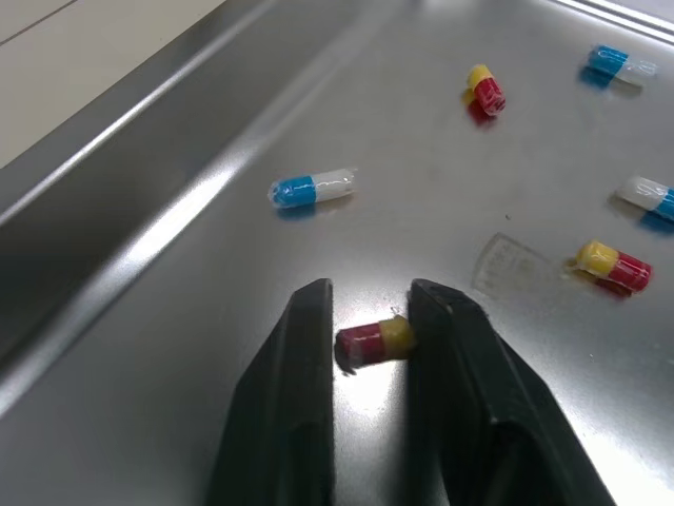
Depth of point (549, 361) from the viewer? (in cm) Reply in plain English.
Along the camera's viewing axis, point (549, 361) is 9.6 cm out.
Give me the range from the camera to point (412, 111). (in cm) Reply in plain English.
Looking through the camera, point (412, 111) is about 13.4 cm away.
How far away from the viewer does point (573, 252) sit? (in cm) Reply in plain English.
Point (573, 252) appears at a camera distance of 11.1 cm.
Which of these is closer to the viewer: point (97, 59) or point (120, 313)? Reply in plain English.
In this photo, of point (97, 59) and point (120, 313), the one closer to the camera is point (120, 313).
